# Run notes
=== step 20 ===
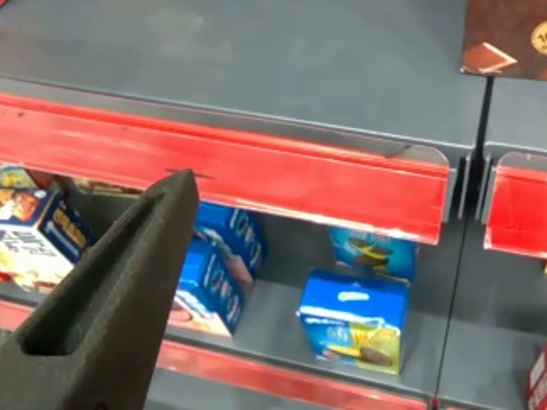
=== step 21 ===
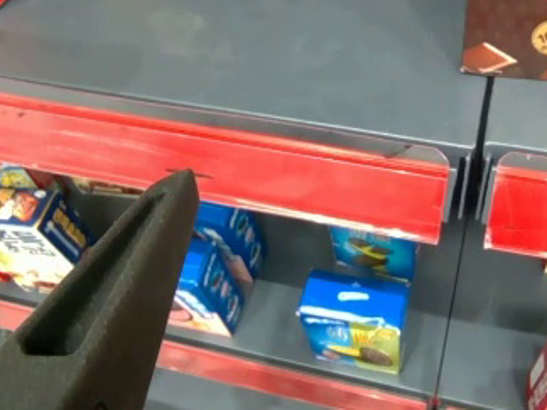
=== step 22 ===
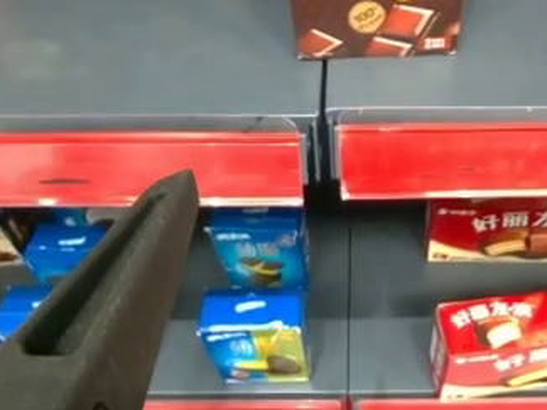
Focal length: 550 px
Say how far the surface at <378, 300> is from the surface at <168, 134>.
0.447 meters

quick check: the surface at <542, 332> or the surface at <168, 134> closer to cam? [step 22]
the surface at <168, 134>

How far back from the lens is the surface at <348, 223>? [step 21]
0.270 meters

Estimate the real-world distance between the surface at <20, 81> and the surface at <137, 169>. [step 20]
0.076 meters

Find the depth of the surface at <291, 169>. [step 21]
0.268 meters

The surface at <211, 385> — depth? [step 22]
0.644 meters

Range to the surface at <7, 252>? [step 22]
0.760 meters

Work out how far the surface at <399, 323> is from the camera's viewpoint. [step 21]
0.495 meters

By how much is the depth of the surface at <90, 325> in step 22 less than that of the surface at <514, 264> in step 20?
0.538 meters

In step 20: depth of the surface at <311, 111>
0.266 meters

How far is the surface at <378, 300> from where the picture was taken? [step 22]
0.678 meters

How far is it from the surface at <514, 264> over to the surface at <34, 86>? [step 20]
0.534 meters

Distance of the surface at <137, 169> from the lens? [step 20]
0.306 meters

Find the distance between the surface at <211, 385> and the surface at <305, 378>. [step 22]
0.107 meters

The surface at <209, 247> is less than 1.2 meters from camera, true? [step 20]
yes

